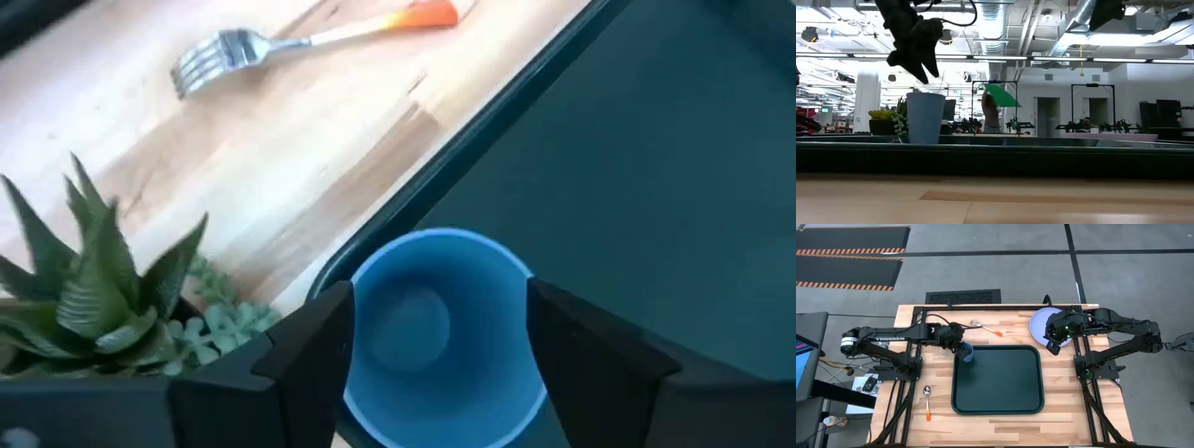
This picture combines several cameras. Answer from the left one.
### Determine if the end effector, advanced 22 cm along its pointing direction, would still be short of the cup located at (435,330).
No

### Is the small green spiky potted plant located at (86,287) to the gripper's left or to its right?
Left

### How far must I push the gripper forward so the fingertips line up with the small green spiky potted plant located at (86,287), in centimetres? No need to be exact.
Approximately 2 cm

